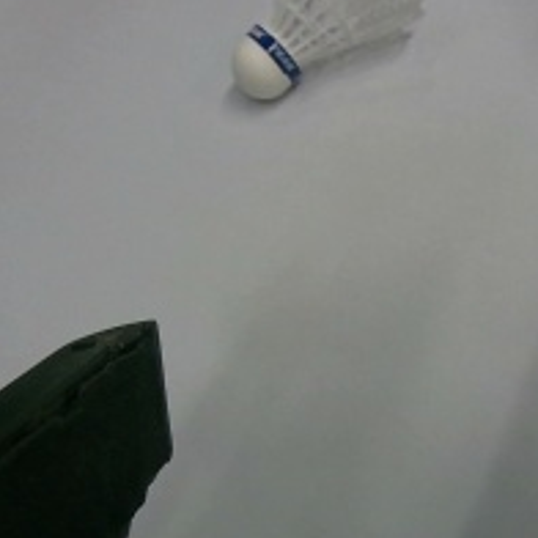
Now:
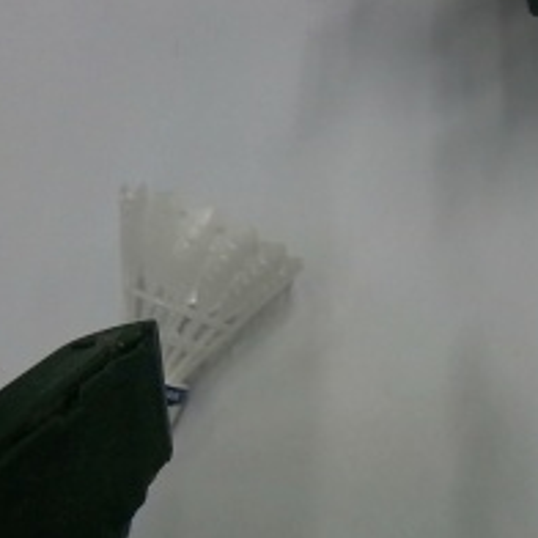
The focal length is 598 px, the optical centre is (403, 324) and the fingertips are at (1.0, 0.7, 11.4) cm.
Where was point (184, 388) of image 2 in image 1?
[299, 68]
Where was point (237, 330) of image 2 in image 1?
[357, 44]
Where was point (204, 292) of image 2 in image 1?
[354, 2]
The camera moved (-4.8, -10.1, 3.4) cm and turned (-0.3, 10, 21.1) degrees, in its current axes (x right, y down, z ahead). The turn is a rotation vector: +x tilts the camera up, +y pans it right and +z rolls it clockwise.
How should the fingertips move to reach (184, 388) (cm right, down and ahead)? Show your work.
Same point in image 1: (299, 68)
Lens distortion: small
Without the rotation = (299, 68) rotated by (0.3, -10, -21.1) degrees = (95, 126)
Disparity in y = 126 - 388 = -262 px
Pixels from centre = 126 - 324 = -198 px
Depth = (focal length * move down - pixels from centre * move ahead) / disparity = (598 * (-10.1) - (-198) * 3.4) / (-262) = (-6039.8 - (-673.2)) / (-262) = -5366.6 / (-262) = 20.5 cm
Right of the camera = (x - centre x) * depth / focal length = (184 - 403) * 20.5 / 598 = -7.5 cm
Down from the camera = (y - centre y) * depth / focal length = (388 - 324) * 20.5 / 598 = 2.2 cm
From the fingertips = (right, down, depth) - fingertips = (-7.5, 2.2, 20.5) - (1.0, 0.7, 11.4) = (-8.5, 1.5, 9.1) cm
Would the fingertips close on that exact spot? no
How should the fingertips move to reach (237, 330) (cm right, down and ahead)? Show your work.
Same point in image 1: (357, 44)
Lens distortion: small
Without the rotation = (357, 44) rotated by (0.3, -10, -21.1) degrees = (147, 84)
Disparity in y = 84 - 330 = -246 px
Pixels from centre = 84 - 324 = -240 px
Depth = (focal length * move down - pixels from centre * move ahead) / disparity = (598 * (-10.1) - (-240) * 3.4) / (-246) = (-6039.8 - (-816)) / (-246) = -5223.8 / (-246) = 21.2 cm
Right of the camera = (x - centre x) * depth / focal length = (237 - 403) * 21.2 / 598 = -5.9 cm
Down from the camera = (y - centre y) * depth / focal length = (330 - 324) * 21.2 / 598 = 0.2 cm
From the fingertips = (right, down, depth) - fingertips = (-5.9, 0.2, 21.2) - (1.0, 0.7, 11.4) = (-6.9, -0.5, 9.8) cm
Would the fingertips close on that exact spot? no
